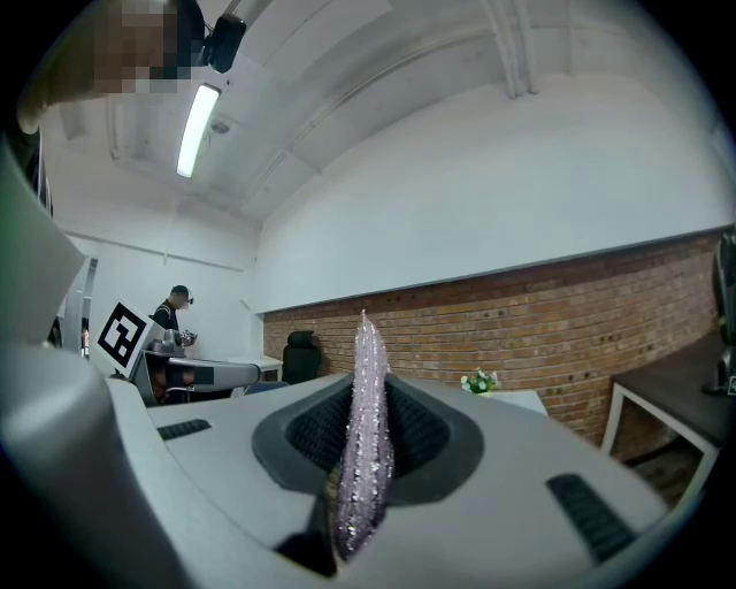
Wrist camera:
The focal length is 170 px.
How far back from the lens is the spot at [231, 311]?
2.28 m
How far back from the lens is the spot at [280, 182]?
2.01 m
How far back from the lens is the spot at [235, 237]?
2.43 m
How far back from the lens is the spot at [487, 150]?
0.82 m
